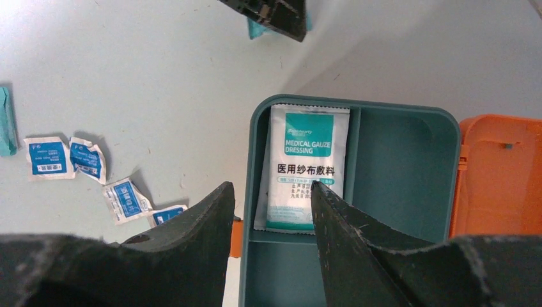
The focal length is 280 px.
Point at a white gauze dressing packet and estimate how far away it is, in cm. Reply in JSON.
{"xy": [309, 160], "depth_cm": 20.9}
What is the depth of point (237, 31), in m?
0.313
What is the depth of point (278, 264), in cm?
22.1
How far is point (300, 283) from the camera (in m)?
0.229
